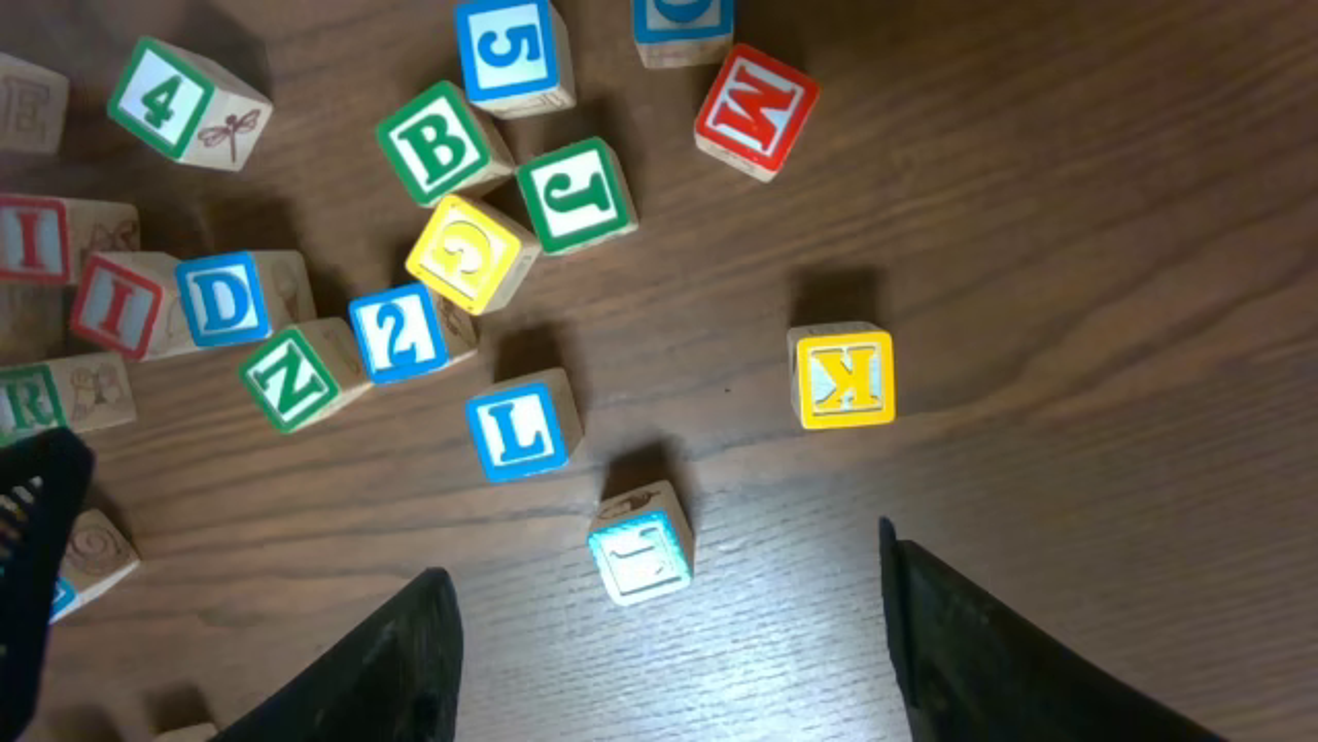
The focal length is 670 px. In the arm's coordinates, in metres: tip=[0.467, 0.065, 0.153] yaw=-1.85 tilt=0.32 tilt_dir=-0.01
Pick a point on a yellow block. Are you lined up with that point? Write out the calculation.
Yellow block: pixel (845, 361)
Spot straight below the gripper: (692, 410)
Gap right in the image ≈ 0.051 m
Gap up in the image ≈ 0.023 m
Image right, in the arm's axes = (cos(yaw), sin(yaw)) = (cos(-1.85), sin(-1.85)) = (-0.276, -0.961)
Image up, in the arm's axes = (-sin(yaw), cos(yaw)) = (0.961, -0.276)
Move = gap right * image right + gap up * image up = 0.051 * (-0.276, -0.961) + 0.023 * (0.961, -0.276) = (0.008, -0.055) m
Target = tip + move = (0.467, 0.065) + (0.008, -0.055) = (0.475, 0.010) m
Length of the move = sqrt(0.008^2 + (-0.055)^2) = 0.056 m
Lined up (within 0.02 m)? 0.056 >= 0.02, so no
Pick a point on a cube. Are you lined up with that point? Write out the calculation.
Cube: pixel (573, 184)
Spot straight below the gripper: (692, 410)
Gap right in the image ≈ -0.037 m
Gap up in the image ≈ 0.079 m
Image right, in the arm's axes = (cos(yaw), sin(yaw)) = (cos(-1.85), sin(-1.85)) = (-0.276, -0.961)
Image up, in the arm's axes = (-sin(yaw), cos(yaw)) = (0.961, -0.276)
Move = gap right * image right + gap up * image up = -0.037 * (-0.276, -0.961) + 0.079 * (0.961, -0.276) = (0.086, 0.014) m
Target = tip + move = (0.467, 0.065) + (0.086, 0.014) = (0.553, 0.079) m
Length of the move = sqrt(0.086^2 + 0.014^2) = 0.087 m
Lined up (within 0.02 m)? 0.087 >= 0.02, so no
